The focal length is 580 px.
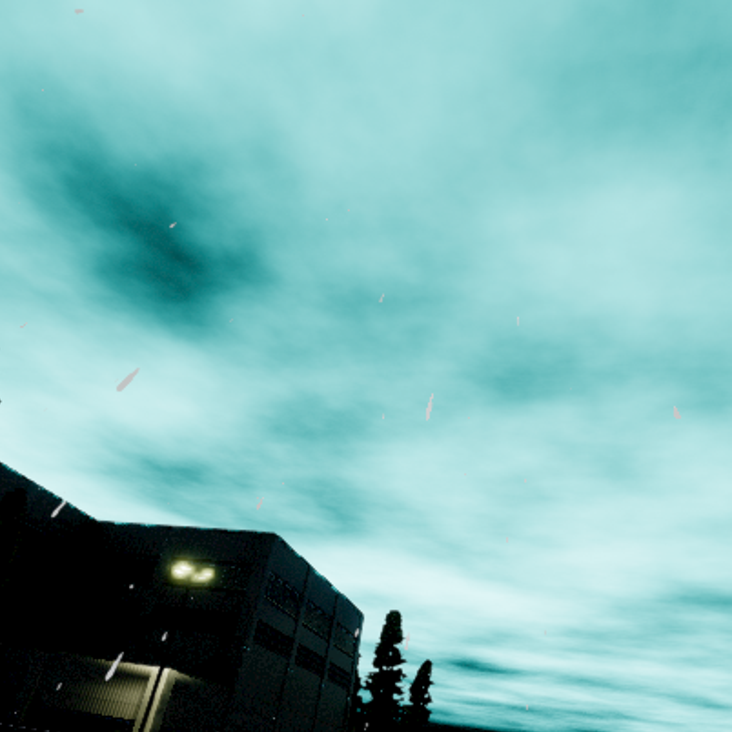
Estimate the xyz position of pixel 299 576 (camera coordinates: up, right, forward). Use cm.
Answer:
(-1709, -534, 5086)

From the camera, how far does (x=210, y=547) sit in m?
47.2

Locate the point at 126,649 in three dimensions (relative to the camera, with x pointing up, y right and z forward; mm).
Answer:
(-19562, -16639, 44465)

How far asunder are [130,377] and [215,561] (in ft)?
155

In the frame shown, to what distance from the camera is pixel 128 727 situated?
111ft

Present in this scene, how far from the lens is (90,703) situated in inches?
1377

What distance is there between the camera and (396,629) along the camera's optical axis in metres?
82.2

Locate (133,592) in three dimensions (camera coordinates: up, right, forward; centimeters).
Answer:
(-1668, -1723, 4692)

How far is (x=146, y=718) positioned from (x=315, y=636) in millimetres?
23684

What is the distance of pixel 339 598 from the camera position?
58880 mm

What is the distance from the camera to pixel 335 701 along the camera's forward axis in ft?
192

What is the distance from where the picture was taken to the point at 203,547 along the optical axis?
47370mm

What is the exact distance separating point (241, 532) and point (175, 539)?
5.39 m

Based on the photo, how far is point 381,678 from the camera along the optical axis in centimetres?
7828

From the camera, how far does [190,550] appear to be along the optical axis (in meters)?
47.5
